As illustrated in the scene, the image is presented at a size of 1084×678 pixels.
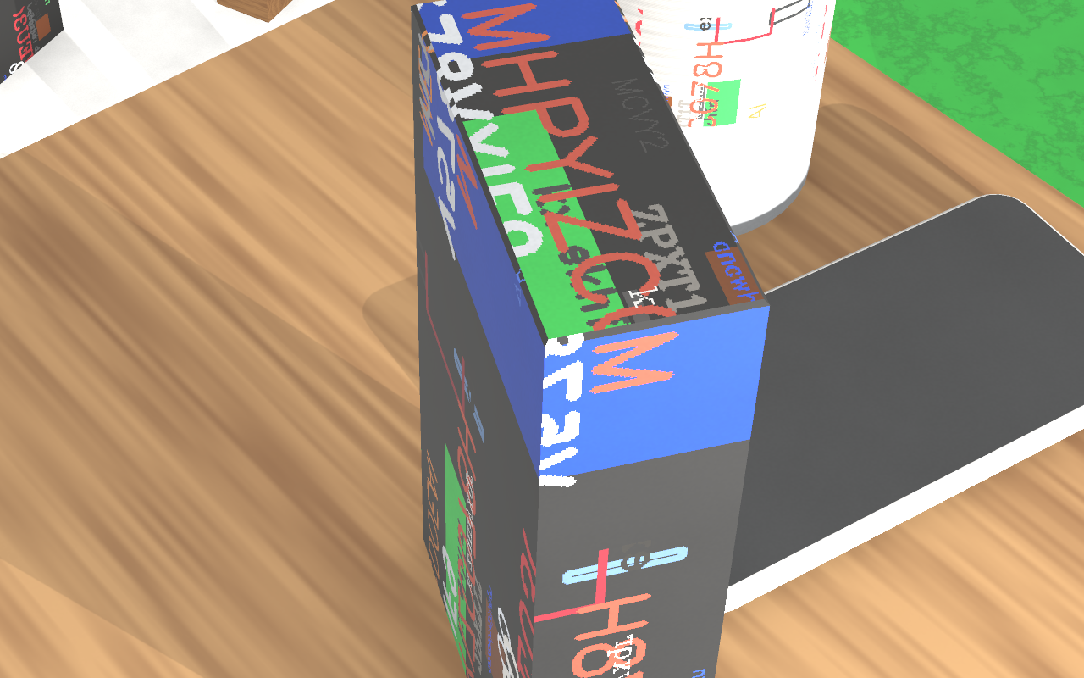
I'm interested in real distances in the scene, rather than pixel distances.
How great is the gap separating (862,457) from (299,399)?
13.5 cm

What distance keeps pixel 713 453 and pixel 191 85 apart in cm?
29.1

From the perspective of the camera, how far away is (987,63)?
7.957 feet

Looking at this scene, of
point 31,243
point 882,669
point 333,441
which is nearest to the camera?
point 882,669

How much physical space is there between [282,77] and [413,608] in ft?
0.622

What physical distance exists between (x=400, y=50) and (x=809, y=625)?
22.4 centimetres

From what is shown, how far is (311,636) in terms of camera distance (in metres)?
0.461

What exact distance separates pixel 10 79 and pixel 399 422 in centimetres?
74.4

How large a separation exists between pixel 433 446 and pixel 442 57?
0.349ft

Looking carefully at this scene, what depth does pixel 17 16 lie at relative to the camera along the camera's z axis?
1.167 m

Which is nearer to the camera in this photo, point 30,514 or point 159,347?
point 30,514

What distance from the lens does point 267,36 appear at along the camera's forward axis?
0.606 m

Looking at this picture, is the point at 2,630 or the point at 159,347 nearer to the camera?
the point at 2,630

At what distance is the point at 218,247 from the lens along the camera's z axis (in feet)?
1.787

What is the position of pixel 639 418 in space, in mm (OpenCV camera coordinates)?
(15, 13, 332)

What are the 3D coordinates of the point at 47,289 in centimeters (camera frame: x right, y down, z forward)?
(-12.5, -1.3, 53.3)

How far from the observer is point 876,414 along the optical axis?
499 millimetres

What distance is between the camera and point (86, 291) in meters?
0.533

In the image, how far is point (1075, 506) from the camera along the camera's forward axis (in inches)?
19.37

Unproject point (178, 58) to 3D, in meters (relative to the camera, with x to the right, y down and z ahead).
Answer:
(-0.207, -0.160, 1.197)

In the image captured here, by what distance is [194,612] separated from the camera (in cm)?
46.4

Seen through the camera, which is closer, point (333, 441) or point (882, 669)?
point (882, 669)

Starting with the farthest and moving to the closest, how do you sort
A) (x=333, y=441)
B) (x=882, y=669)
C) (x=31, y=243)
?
(x=31, y=243) → (x=333, y=441) → (x=882, y=669)
